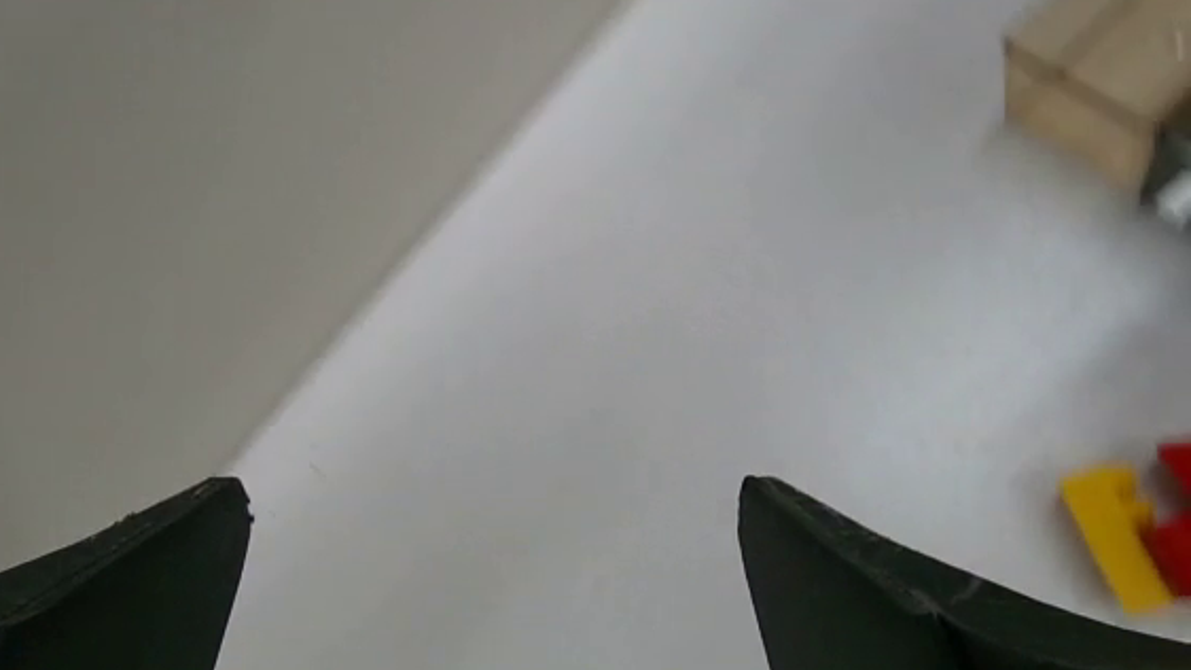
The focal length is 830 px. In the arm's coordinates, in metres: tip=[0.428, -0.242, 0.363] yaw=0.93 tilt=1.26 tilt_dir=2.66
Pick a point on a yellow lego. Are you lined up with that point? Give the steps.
Yellow lego: at (1103, 499)
Spot straight below the gripper: (793, 624)
Error right in the image ≈ 0.145 m
Error up in the image ≈ 0.047 m
Image right, in the arm's axes = (cos(yaw), sin(yaw)) = (cos(0.93), sin(0.93)) = (0.598, 0.802)
Image up, in the arm's axes = (-sin(yaw), cos(yaw)) = (-0.802, 0.598)
Move = error right × image right + error up × image up = 0.145 × (0.598, 0.802) + 0.047 × (-0.802, 0.598) = (0.049, 0.144) m
Goal = tip + move = (0.428, -0.242) + (0.049, 0.144) = (0.477, -0.098) m
Distance to move = √(0.049² + 0.144²) = 0.152 m
Lined up (within 0.02 m)? 0.152 ≥ 0.02, so no
